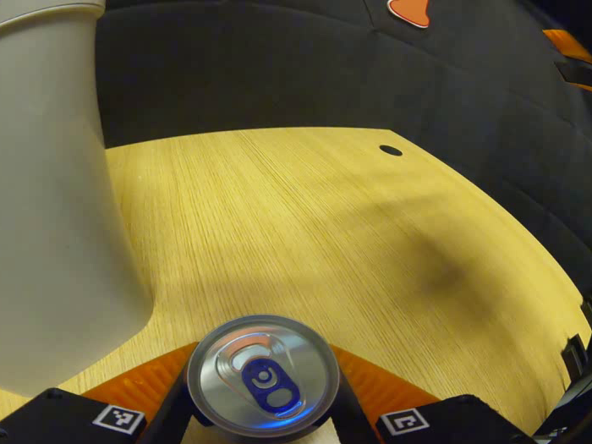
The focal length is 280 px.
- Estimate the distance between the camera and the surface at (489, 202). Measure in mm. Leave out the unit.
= 509
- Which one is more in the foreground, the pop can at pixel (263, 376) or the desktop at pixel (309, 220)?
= pop can
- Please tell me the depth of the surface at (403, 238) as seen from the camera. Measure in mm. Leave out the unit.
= 347
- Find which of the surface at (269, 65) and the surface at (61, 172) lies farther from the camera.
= surface at (269, 65)
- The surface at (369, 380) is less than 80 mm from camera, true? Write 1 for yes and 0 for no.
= 0
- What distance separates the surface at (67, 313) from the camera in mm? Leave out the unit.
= 122
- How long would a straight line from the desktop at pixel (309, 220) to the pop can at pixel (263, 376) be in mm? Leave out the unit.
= 264
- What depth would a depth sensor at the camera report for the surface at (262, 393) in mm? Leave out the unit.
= 91
